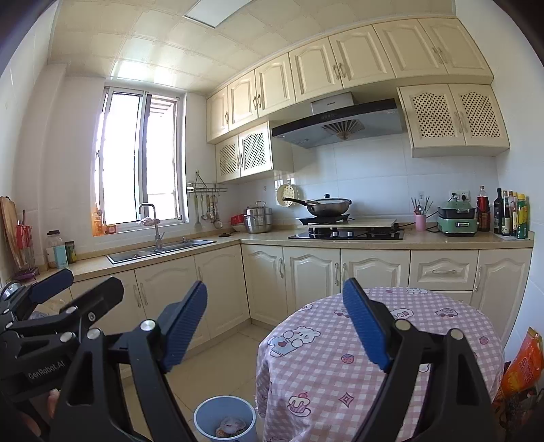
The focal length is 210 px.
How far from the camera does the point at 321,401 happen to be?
0.788ft

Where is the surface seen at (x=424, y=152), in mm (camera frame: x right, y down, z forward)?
(996, -501, 1059)

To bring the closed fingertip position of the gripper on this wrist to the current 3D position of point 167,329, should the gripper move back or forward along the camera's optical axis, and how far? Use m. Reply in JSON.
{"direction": "back", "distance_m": 0.052}

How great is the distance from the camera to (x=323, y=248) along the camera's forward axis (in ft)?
3.953

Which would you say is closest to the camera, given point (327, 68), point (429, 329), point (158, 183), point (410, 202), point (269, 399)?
point (269, 399)

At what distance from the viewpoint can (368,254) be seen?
1042 millimetres

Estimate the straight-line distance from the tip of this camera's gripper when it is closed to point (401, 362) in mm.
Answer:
88

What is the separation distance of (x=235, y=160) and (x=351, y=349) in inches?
74.27

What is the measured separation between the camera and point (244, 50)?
4.152 feet

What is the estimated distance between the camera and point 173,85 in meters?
1.586

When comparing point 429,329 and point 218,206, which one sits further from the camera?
point 218,206

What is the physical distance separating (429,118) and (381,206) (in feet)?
2.549

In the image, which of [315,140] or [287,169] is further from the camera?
[287,169]

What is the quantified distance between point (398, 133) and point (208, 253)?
167.4 cm

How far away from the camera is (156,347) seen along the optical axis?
0.069 m

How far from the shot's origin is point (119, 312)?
0.863 metres

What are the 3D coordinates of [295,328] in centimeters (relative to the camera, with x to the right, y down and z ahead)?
(5.5, 25.4, 48.2)

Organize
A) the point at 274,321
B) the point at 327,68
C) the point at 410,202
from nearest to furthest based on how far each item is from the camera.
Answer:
1. the point at 327,68
2. the point at 410,202
3. the point at 274,321

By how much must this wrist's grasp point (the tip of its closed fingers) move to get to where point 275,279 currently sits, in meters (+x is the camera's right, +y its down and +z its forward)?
(0.007, 0.330, 1.334)

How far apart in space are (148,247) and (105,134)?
1119mm

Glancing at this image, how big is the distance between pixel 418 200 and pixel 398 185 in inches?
7.69

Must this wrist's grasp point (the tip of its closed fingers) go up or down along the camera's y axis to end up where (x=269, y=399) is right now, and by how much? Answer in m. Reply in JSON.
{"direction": "down", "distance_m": 0.296}

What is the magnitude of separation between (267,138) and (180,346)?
1791 millimetres

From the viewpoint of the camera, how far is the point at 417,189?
50.19 inches

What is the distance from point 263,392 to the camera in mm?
435

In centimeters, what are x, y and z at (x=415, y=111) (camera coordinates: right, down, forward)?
(89.1, -73.1, 94.4)

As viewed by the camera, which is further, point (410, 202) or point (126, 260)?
point (410, 202)
